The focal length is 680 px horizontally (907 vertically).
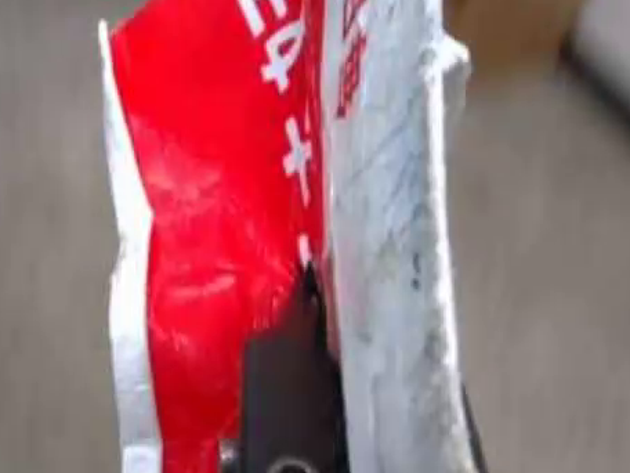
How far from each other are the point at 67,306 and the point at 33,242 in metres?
0.067

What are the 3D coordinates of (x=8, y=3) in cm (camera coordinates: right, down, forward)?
(-38.1, -21.7, 83.1)

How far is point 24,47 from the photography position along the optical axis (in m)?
0.790

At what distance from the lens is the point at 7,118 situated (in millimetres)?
712

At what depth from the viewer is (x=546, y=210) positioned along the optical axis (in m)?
0.955

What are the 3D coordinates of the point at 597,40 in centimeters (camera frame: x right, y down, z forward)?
(45.4, -23.4, 114.2)

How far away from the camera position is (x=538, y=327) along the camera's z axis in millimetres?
802

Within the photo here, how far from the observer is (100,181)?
70.0cm

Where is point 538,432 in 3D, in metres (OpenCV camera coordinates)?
(0.231, 0.153, 0.701)

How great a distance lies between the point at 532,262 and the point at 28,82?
63.4 cm

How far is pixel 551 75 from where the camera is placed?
1200 millimetres

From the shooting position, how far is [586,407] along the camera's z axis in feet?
2.459

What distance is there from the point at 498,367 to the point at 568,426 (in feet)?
0.280

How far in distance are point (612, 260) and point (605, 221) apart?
6.9cm

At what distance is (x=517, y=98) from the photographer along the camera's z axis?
1.120 meters

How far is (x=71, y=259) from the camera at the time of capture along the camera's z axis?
62.8 centimetres
